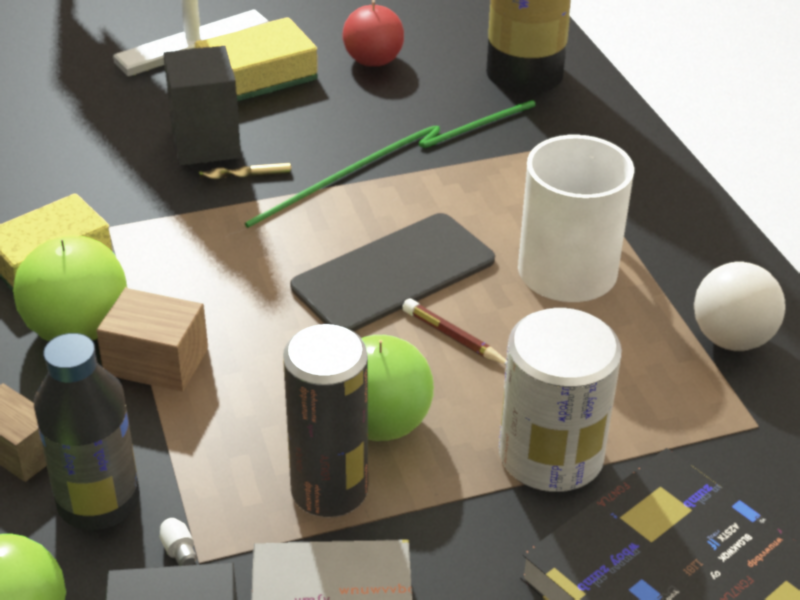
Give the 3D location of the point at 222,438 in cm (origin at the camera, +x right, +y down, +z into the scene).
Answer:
(-12.6, 9.9, 98.6)

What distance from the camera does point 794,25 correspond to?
278.0 cm

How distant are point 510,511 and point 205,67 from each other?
0.50 m

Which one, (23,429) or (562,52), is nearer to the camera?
(23,429)

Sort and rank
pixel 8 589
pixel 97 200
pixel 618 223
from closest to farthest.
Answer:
pixel 8 589
pixel 618 223
pixel 97 200

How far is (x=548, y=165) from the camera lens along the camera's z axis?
3.619 ft

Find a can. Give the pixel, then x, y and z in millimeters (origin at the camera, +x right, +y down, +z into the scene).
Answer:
(327, 419), at (-45, 75, 865)

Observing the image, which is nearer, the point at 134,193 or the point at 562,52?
the point at 134,193

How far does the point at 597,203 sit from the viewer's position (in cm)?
103.9

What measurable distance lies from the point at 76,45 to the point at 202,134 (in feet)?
0.82

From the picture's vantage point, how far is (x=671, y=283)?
3.686ft

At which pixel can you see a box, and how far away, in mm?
(202, 104), 1200 mm

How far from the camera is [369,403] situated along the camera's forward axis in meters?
0.94

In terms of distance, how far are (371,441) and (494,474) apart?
3.59 inches

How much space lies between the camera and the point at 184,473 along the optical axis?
961mm

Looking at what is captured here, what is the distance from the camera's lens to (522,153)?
1.25 m

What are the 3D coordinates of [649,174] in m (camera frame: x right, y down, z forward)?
(0.223, -0.112, 1.236)

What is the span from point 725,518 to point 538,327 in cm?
17.5

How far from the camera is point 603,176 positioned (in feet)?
3.63
